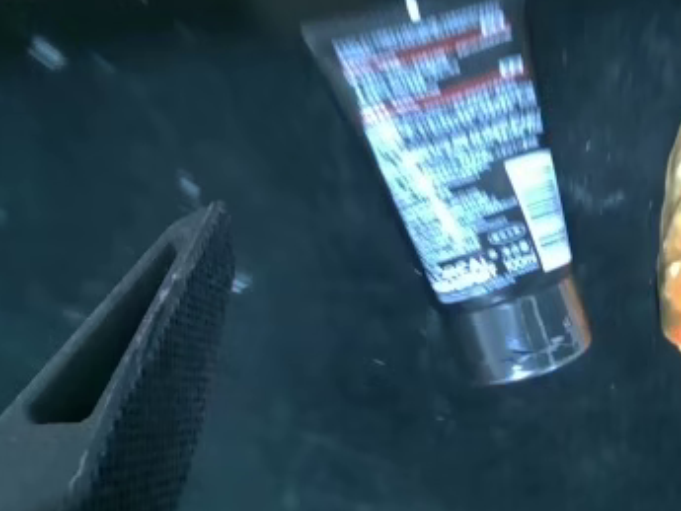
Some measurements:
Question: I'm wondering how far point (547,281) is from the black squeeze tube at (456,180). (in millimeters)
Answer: 43

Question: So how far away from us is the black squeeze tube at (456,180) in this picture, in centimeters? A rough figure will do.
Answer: 20

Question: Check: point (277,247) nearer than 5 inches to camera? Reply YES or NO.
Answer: NO

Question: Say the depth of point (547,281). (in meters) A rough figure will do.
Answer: 0.20

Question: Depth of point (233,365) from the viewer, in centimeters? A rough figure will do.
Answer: 23

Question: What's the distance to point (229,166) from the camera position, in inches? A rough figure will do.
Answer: 9

